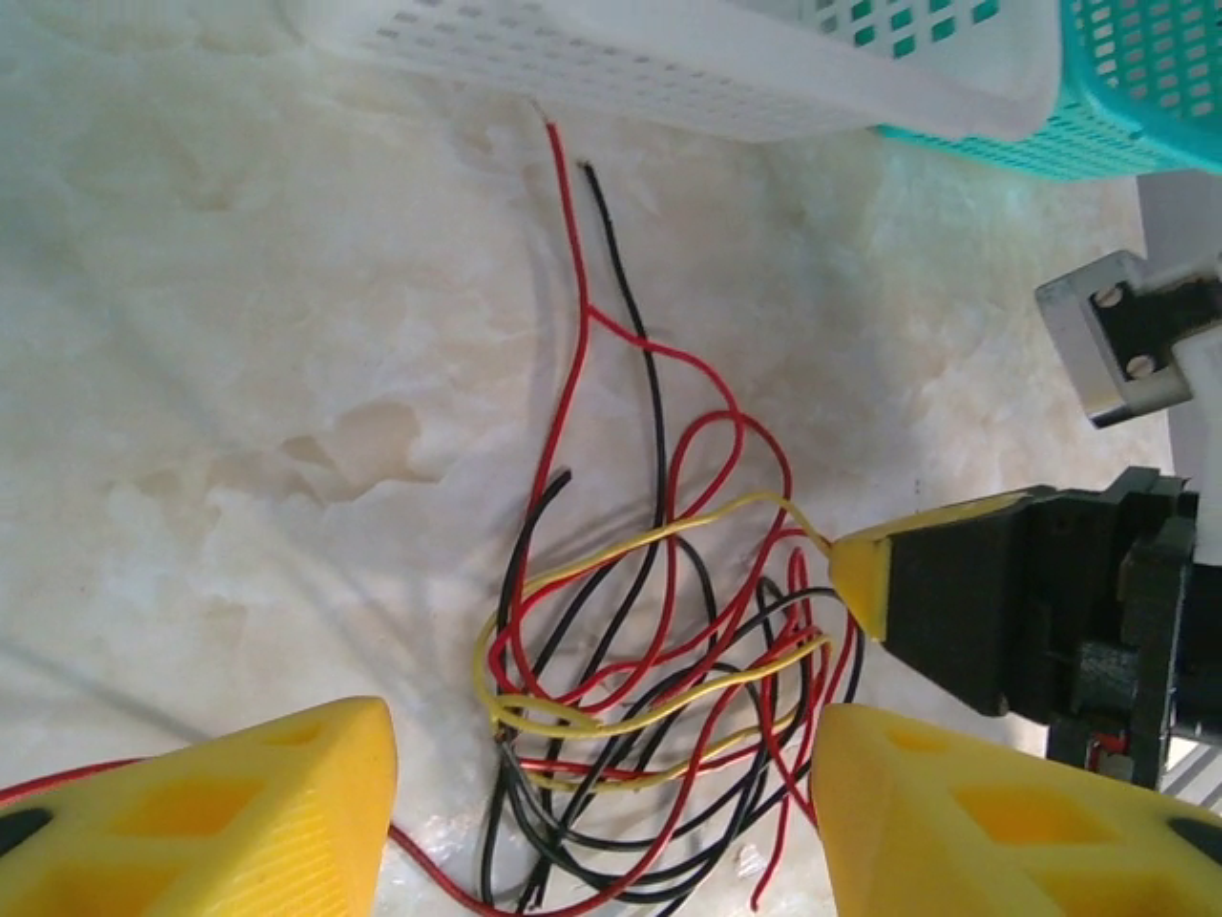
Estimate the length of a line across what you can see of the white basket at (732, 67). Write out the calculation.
Real size ≈ 21.1 cm
Opposite edges: (413, 70), (1058, 70)
Size in the image = 1058 - 413 = 645 px
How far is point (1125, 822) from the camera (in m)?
0.064
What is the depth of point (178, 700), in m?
0.188
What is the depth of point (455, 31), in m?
0.191
